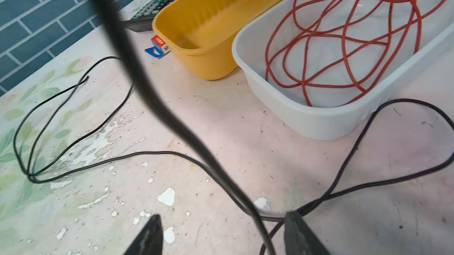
Tell me the sideways distance I'd have to cover to line up with the white tray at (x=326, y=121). Give it in millimetres. That's 91 mm to the right.
What is the lateral distance, with direction, from the gripper tips to the yellow tub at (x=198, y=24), in millimetres? Roughly 36 mm to the left.
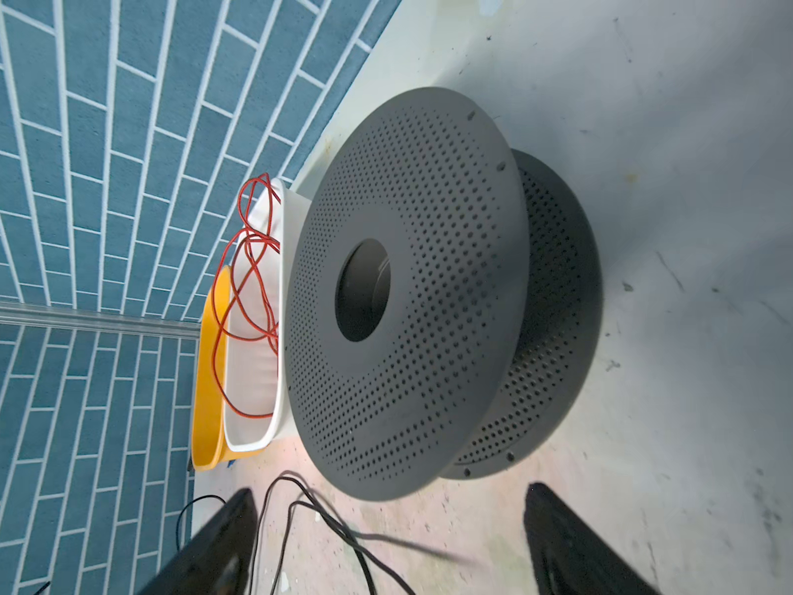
Tell me the sideways distance I'd have to cover to line up with the grey spool at (x=548, y=368). Give it in millimetres. That's 80 mm to the right.
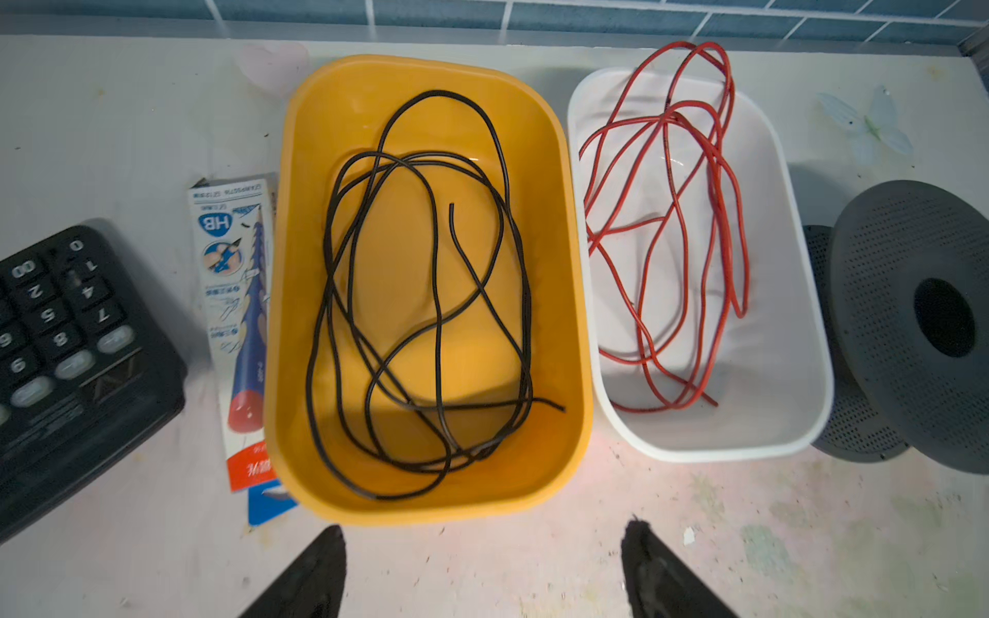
Tell me the sideways distance I'd have to cover to line up with the yellow bin at (x=345, y=104). Give it in millimetres. That's 86 mm to the left.
